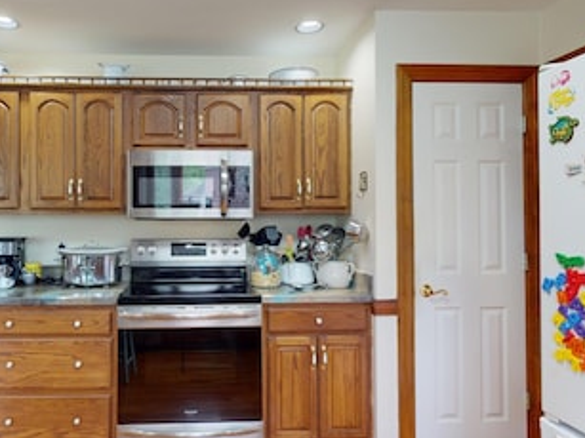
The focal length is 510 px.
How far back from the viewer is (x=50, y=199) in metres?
2.85

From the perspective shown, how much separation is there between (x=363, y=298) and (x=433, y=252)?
453mm

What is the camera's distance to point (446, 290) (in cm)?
292

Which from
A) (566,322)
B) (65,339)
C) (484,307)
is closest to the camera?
(566,322)

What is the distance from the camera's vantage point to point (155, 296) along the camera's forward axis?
8.72 ft

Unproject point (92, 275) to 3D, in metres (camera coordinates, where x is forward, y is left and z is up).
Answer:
(2.85, 1.20, -0.33)

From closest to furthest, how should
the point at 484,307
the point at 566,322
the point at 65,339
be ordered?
the point at 566,322
the point at 65,339
the point at 484,307

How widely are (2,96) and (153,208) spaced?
3.70 feet

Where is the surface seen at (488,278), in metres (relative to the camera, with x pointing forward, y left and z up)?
(2.95, -1.01, -0.32)

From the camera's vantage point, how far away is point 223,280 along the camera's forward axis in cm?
314

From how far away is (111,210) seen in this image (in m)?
2.93

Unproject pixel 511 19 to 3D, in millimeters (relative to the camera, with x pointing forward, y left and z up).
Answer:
(2985, -1150, 1086)

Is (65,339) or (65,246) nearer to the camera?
(65,339)

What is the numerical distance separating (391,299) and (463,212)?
0.62m

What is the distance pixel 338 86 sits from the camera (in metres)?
3.18

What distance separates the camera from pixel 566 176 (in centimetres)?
155

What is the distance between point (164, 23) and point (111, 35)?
0.37 metres

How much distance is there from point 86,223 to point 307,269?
57.2 inches

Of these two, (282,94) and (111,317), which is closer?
(111,317)

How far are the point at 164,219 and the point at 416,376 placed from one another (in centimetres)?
172

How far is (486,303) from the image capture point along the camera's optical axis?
2.95 meters

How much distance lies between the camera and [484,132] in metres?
2.95
